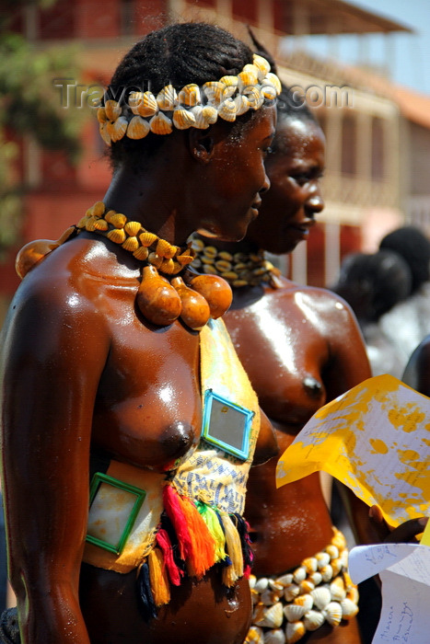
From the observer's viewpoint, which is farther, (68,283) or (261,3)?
(261,3)

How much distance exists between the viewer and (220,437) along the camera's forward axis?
383 centimetres

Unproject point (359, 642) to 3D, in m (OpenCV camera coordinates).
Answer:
(0.41, 0.91, 5.34)

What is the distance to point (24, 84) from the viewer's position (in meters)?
28.4

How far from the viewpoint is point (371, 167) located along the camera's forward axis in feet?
161

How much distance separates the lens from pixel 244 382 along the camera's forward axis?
411 cm

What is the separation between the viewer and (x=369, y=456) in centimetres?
372

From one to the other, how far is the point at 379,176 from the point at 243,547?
46.1 meters

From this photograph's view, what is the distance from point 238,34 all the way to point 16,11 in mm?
26451

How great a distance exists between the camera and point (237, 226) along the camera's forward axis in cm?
401

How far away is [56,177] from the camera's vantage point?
33.9 m

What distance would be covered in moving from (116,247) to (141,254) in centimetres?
6

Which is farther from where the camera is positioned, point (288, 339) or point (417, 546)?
point (288, 339)

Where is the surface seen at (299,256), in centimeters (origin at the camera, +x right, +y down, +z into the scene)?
(178, -138, 3969)

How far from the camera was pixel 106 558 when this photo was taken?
3578mm

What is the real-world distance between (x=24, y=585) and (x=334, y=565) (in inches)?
82.5

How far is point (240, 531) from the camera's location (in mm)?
3916

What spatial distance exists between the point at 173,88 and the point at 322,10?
3815 centimetres

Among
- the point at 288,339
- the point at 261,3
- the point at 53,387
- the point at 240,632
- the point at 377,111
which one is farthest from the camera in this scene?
the point at 377,111

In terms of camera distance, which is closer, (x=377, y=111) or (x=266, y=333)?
(x=266, y=333)

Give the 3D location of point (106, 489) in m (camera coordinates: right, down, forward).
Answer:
(-0.20, 0.32, 3.57)

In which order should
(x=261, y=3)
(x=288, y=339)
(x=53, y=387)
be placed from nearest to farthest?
(x=53, y=387)
(x=288, y=339)
(x=261, y=3)

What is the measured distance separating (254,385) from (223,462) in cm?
131
